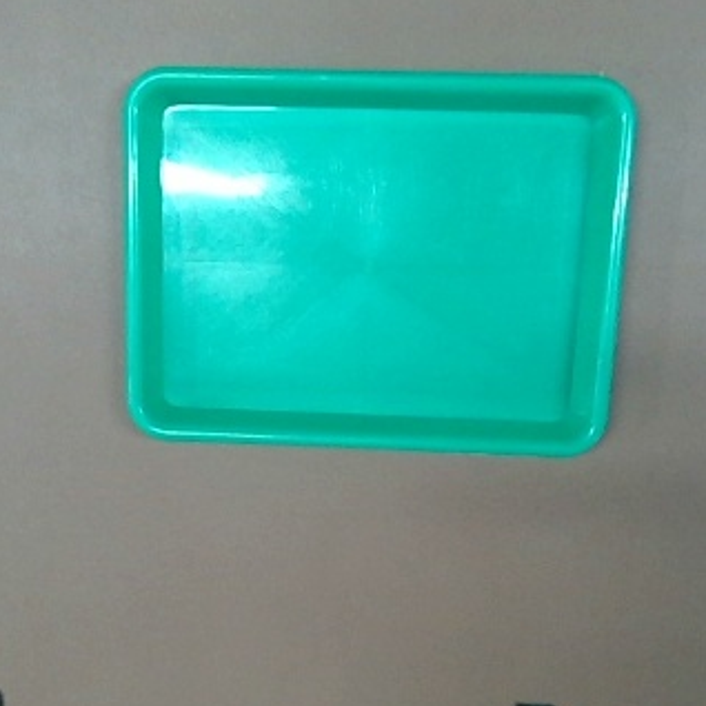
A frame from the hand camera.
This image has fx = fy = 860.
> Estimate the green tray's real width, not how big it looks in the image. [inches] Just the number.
13.2
